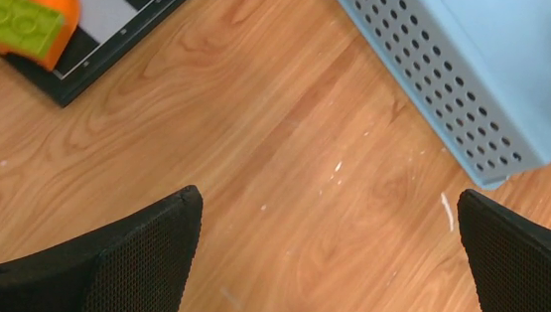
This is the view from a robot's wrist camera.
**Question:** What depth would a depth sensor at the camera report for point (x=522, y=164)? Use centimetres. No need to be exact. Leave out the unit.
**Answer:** 31

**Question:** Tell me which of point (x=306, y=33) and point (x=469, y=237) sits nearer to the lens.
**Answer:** point (x=469, y=237)

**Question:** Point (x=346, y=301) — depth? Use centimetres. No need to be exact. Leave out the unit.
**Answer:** 34

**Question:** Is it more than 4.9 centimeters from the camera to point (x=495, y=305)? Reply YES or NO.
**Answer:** YES

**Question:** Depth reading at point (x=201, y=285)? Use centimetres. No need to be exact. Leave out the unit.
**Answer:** 33

